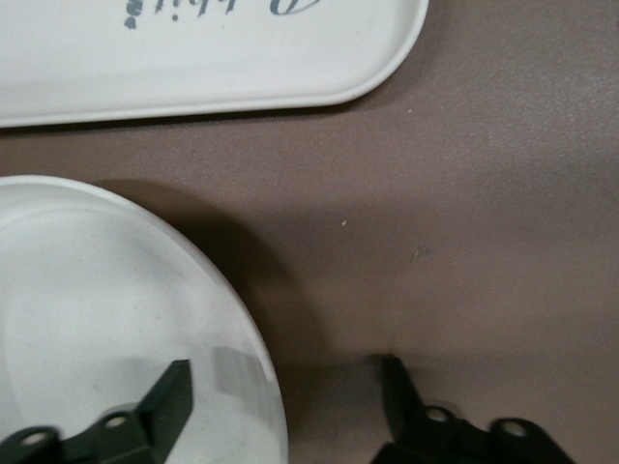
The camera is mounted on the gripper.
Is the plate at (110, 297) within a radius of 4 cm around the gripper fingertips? No.
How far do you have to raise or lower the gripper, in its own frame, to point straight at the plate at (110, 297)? Up 3.1 cm.
